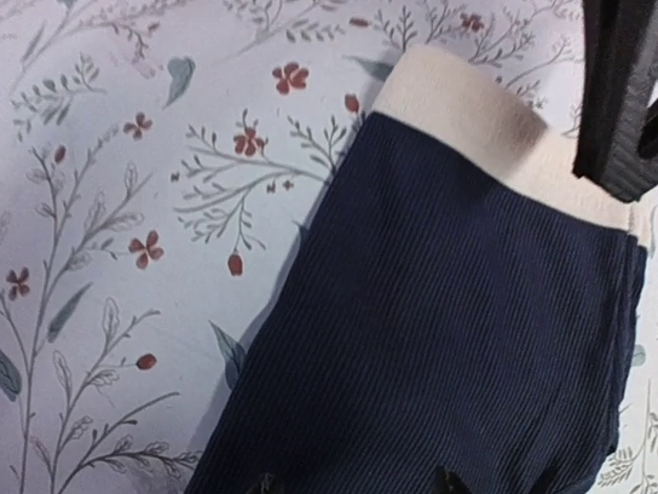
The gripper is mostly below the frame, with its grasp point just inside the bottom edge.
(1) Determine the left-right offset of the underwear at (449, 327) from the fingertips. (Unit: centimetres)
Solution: 3 right
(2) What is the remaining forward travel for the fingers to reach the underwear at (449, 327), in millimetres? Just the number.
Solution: 68
